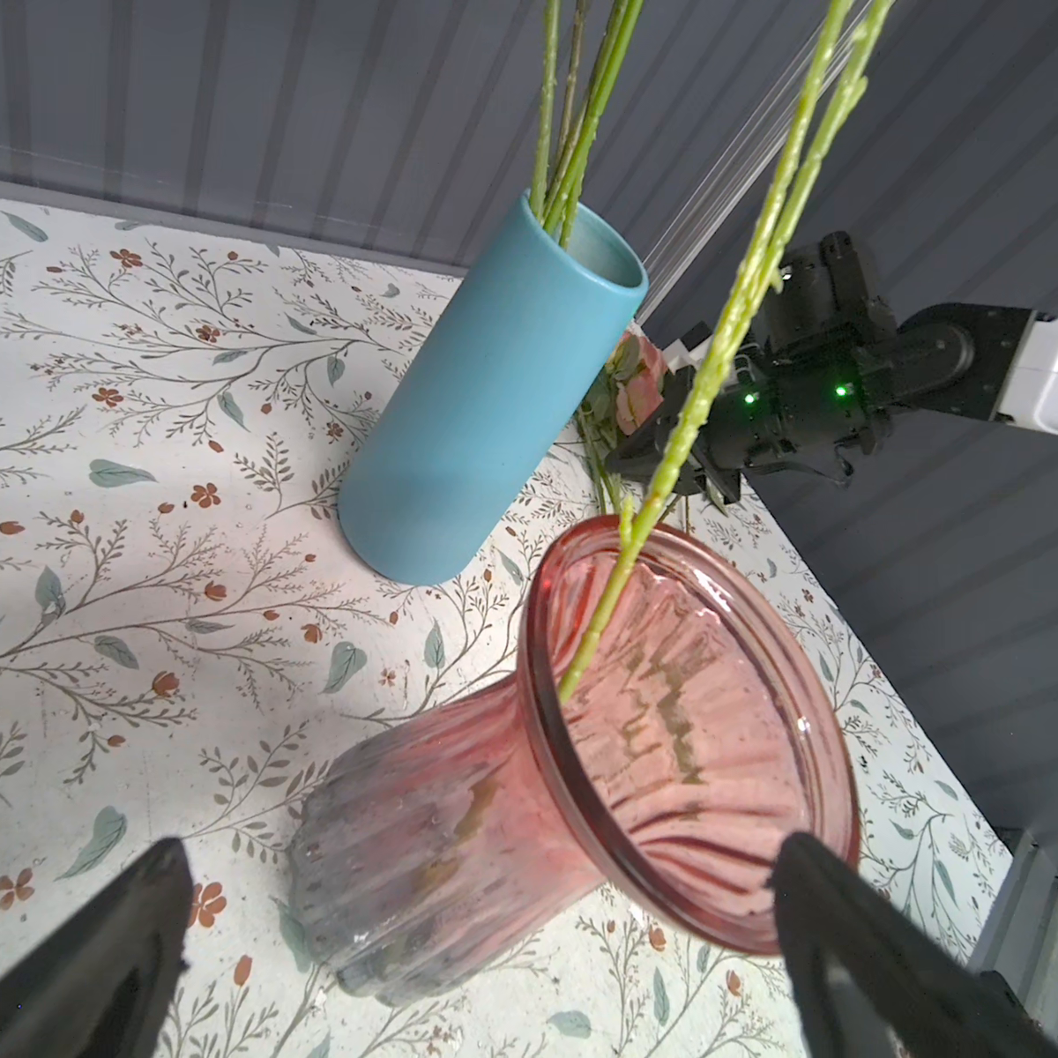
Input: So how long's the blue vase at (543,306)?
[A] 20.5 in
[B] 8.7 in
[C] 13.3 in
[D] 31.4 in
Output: B
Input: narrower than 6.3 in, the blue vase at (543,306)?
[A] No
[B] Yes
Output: B
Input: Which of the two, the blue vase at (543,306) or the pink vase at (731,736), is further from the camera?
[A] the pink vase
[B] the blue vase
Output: B
